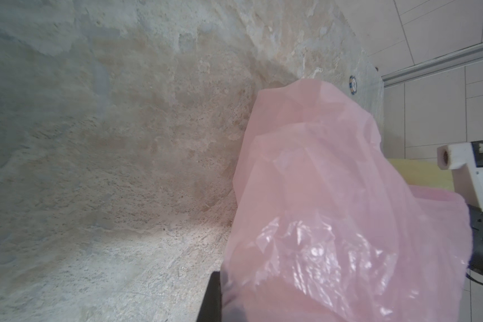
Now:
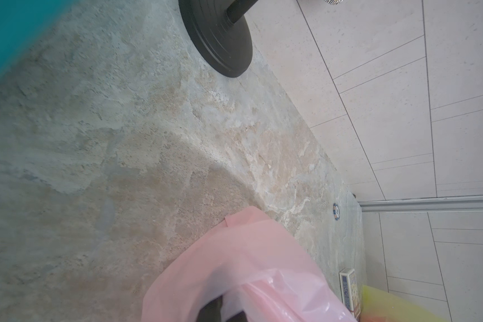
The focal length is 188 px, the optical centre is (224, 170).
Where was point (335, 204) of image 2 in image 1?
[352, 77]
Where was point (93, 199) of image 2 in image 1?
[81, 63]
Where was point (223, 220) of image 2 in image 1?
[224, 89]
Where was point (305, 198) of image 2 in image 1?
[316, 68]
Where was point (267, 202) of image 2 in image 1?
[271, 72]
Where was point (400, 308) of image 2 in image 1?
[413, 167]
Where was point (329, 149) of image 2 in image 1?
[347, 7]
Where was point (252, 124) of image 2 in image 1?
out of view
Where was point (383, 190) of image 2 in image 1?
[413, 52]
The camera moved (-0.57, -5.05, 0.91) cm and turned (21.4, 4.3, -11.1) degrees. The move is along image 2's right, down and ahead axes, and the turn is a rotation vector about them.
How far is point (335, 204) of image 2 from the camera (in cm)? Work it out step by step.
In image 1: (352, 77)
Lens distortion: small, but non-square pixels can throw off triangulation
Estimated depth: about 44.8 cm
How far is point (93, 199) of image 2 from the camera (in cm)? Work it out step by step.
In image 1: (81, 63)
Lens distortion: small, but non-square pixels can throw off triangulation
Estimated depth: about 11.9 cm
